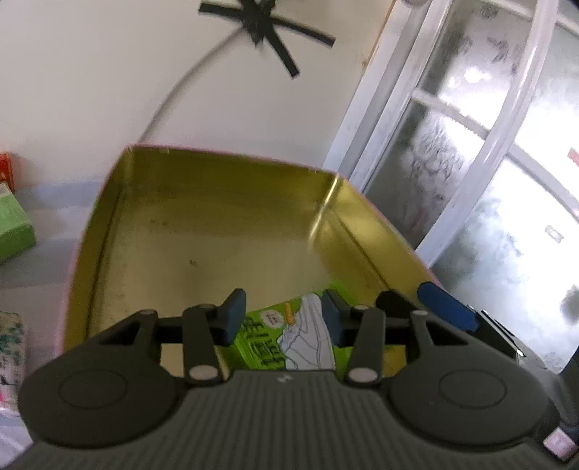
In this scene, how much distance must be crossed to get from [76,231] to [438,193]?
1.822ft

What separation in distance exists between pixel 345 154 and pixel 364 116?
9.0 cm

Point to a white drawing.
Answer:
(289, 340)

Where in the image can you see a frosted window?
(488, 162)

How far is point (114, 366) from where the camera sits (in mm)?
55

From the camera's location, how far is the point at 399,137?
44.4cm

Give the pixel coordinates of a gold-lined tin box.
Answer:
(203,224)

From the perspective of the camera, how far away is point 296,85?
442 millimetres

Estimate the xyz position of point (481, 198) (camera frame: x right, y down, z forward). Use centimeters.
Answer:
(30.0, -5.4, 32.9)

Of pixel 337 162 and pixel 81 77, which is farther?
pixel 337 162

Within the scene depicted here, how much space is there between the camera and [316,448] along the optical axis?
38 mm

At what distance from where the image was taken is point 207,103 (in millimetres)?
361

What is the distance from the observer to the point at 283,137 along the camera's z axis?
1.671ft

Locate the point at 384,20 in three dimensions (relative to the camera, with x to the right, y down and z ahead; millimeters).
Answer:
(200, -428, 385)

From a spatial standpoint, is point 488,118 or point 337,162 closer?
point 488,118

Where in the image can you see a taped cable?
[180, 83]

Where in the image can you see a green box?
(13, 227)

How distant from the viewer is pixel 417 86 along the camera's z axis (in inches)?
15.54

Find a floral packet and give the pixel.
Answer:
[11, 347]

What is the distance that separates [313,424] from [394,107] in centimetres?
52.0

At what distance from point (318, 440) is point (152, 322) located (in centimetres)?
7.1

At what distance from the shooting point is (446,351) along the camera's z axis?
62 millimetres

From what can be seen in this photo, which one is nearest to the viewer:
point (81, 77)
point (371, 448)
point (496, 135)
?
point (371, 448)
